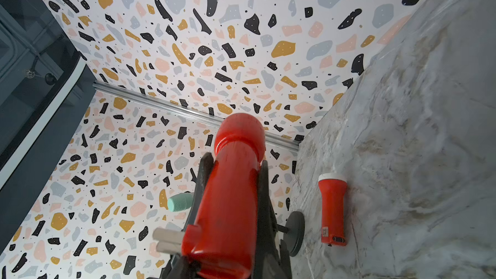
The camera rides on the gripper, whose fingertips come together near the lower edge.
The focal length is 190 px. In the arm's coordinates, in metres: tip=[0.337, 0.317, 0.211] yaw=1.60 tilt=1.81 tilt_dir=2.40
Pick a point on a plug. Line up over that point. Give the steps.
Plug: pixel (167, 239)
Going straight down, the gripper lands at: (227, 264)
Error right in the image ≈ -0.001 m
Error up in the image ≈ 0.004 m
Image right, in the arm's axes = (cos(yaw), sin(yaw)) = (cos(1.60), sin(1.60)) = (-0.029, 1.000)
Image up, in the arm's axes = (-sin(yaw), cos(yaw)) = (-1.000, -0.029)
Move = error right · image right + error up · image up = -0.001 · (-0.029, 1.000) + 0.004 · (-1.000, -0.029) = (-0.004, -0.001) m
New position = tip + move = (0.337, 0.317) + (-0.004, -0.001) = (0.333, 0.316) m
Length of the move = √((-0.004)² + (-0.001)²) = 0.004 m
Already lined up (within 0.02 m)? 0.004 < 0.02, so yes
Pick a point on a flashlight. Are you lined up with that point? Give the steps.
Flashlight: pixel (229, 194)
Going straight down, the gripper lands at: (227, 264)
Error right in the image ≈ 0.032 m
Error up in the image ≈ 0.002 m
Image right, in the arm's axes = (cos(yaw), sin(yaw)) = (cos(1.60), sin(1.60)) = (-0.029, 1.000)
Image up, in the arm's axes = (-sin(yaw), cos(yaw)) = (-1.000, -0.029)
Move = error right · image right + error up · image up = 0.032 · (-0.029, 1.000) + 0.002 · (-1.000, -0.029) = (-0.003, 0.032) m
New position = tip + move = (0.337, 0.317) + (-0.003, 0.032) = (0.334, 0.349) m
Length of the move = √((-0.003)² + 0.032²) = 0.032 m
Lined up (within 0.02 m)? 0.032 ≥ 0.02, so no
